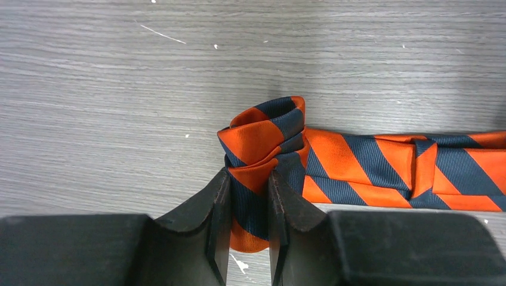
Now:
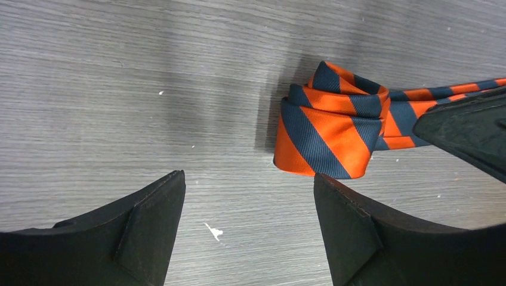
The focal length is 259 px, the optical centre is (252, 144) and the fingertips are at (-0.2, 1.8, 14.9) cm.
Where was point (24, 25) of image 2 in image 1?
[100, 92]
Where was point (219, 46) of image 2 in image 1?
[233, 93]
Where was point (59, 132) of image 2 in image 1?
[120, 165]
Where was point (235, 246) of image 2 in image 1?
[262, 283]
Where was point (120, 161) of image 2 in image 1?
[159, 190]
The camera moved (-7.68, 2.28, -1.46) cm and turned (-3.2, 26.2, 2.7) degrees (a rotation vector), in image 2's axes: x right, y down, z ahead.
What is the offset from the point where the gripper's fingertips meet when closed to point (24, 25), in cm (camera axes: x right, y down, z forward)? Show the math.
In image 1: (100, 92)
Lens distortion: small
Corrected for the turn = (100, 92) rotated by (3.2, -26.2, -2.7) degrees = (-152, 57)
Parallax in x = -152 - 24 = -176 px
Pixels from centre = -152 - 252 = -404 px
Depth = (focal length · move right - pixels from centre · move ahead) / parallax = (259 · (-7.68) - (-404) · (-1.46)) / (-176) = (-1989.12 - 589.84) / (-176) = -2578.96 / (-176) = 14.7 cm
Right of the camera ≈ -13.2 cm
Down from the camera ≈ -6.8 cm
Offset = (right, down, depth) - fingertips = (-13.2, -6.8, 14.7) - (-0.2, 1.8, 14.9) = (-13.0, -8.6, -0.2) cm
Between the fingers? no
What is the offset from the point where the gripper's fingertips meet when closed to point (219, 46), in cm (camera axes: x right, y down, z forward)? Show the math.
In image 1: (233, 93)
Lens distortion: small
Corrected for the turn = (233, 93) rotated by (3.2, -26.2, -2.7) degrees = (95, 72)
Parallax in x = 95 - 219 = -124 px
Pixels from centre = 95 - 252 = -157 px
Depth = (focal length · move right - pixels from centre · move ahead) / parallax = (259 · (-7.68) - (-157) · (-1.46)) / (-124) = (-1989.12 - 229.22) / (-124) = -2218.34 / (-124) = 17.9 cm
Right of the camera = (x - centre x) · depth / focal length = (219 - 252) · 17.9 / 259 = -2.3 cm
Down from the camera = (y - centre y) · depth / focal length = (46 - 144) · 17.9 / 259 = -6.8 cm
Offset = (right, down, depth) - fingertips = (-2.3, -6.8, 17.9) - (-0.2, 1.8, 14.9) = (-2.1, -8.6, 3.0) cm
Between the fingers? no
